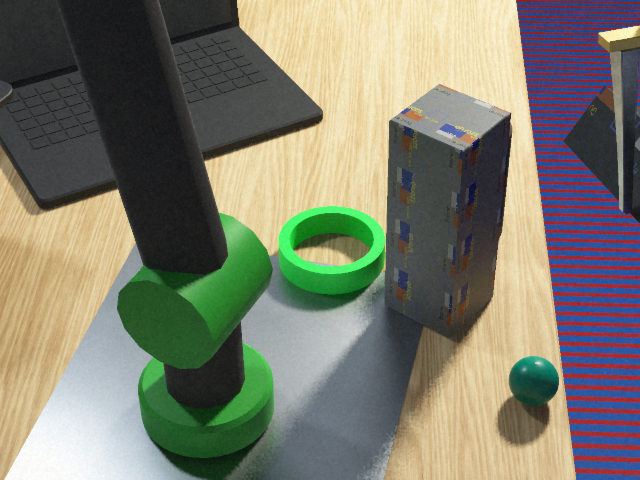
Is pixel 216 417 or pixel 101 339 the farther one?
pixel 101 339

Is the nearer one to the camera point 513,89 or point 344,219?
point 344,219

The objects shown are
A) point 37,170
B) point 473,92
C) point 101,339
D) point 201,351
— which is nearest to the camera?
point 201,351

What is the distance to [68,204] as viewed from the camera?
122.5 centimetres

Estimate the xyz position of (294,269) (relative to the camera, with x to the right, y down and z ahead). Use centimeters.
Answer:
(-2.3, 2.6, 111.7)

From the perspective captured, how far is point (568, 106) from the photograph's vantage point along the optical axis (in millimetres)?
3041

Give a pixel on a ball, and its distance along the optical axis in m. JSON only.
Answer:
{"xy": [533, 381], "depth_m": 0.987}

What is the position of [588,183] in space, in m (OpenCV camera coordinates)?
(0.595, -0.125, 2.803)

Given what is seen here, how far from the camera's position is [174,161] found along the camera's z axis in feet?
2.76

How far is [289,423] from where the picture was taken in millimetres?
1001

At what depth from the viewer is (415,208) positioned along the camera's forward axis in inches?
39.99

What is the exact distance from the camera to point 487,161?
3.248ft

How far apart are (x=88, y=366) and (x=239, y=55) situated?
48.4 centimetres

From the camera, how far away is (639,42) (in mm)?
620

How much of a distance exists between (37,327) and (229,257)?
0.26 metres

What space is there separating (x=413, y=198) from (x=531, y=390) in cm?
17.7

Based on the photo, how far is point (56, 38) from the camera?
4.461 ft

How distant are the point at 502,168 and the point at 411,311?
15.3cm
